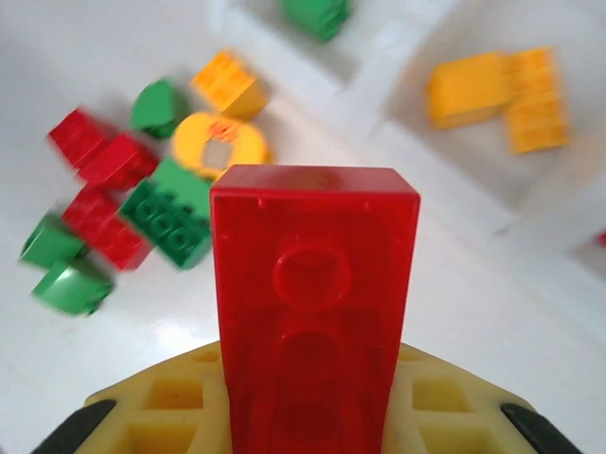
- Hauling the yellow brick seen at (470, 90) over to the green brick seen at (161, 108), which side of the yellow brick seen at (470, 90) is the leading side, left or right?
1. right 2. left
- 2
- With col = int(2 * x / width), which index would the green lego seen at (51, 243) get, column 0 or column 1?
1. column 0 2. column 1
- 1
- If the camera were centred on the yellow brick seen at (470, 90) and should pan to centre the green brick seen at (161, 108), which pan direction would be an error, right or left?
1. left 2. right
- 2
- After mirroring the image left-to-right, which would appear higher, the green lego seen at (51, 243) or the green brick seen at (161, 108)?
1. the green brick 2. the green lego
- 1
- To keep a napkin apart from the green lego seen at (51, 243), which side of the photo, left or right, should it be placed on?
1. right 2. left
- 1
